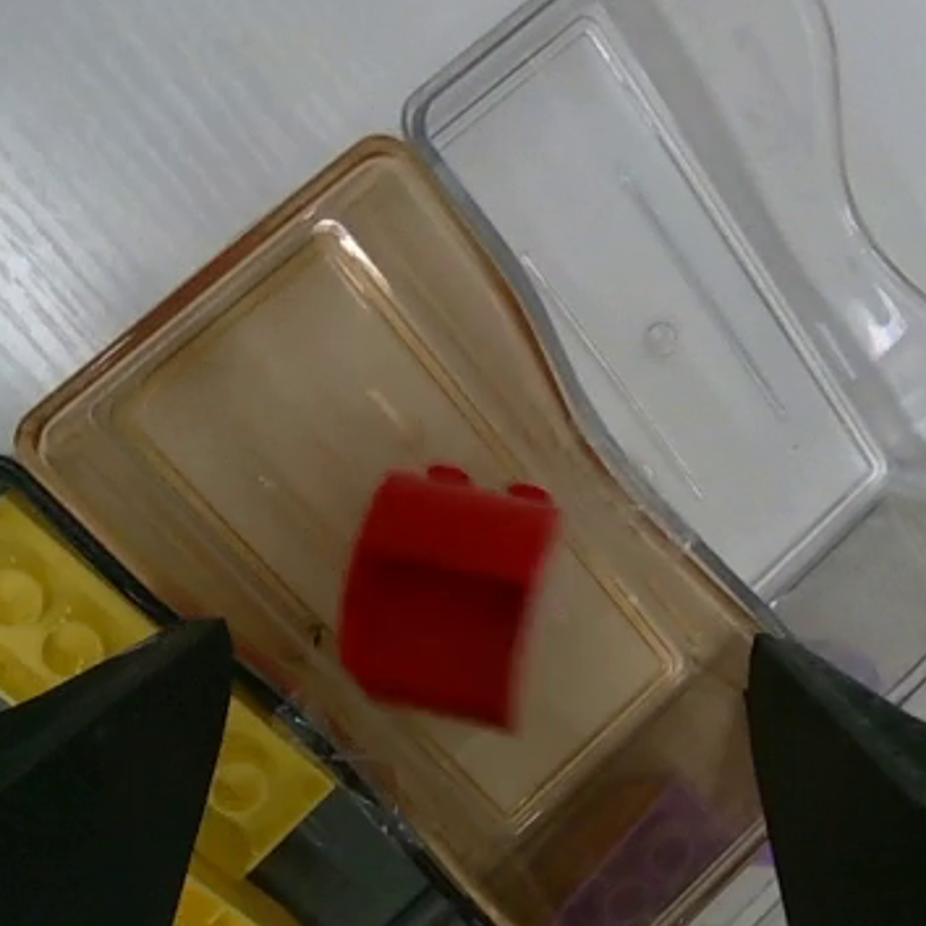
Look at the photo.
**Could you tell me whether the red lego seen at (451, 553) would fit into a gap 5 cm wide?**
Yes

